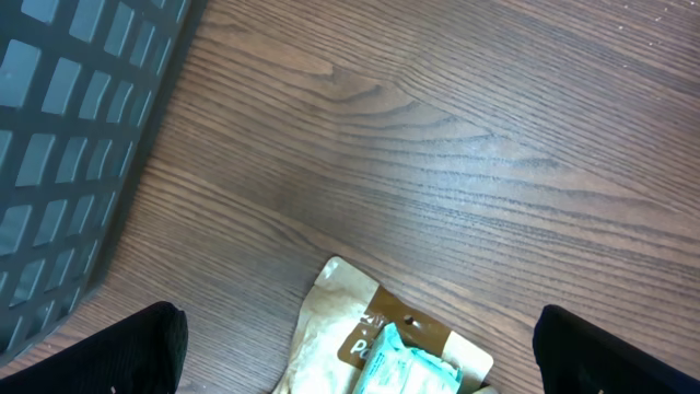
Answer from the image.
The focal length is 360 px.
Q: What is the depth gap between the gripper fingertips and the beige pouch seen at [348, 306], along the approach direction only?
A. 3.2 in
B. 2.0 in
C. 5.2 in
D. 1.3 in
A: C
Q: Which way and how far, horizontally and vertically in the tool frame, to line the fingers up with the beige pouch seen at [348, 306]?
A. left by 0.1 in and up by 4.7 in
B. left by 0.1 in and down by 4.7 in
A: B
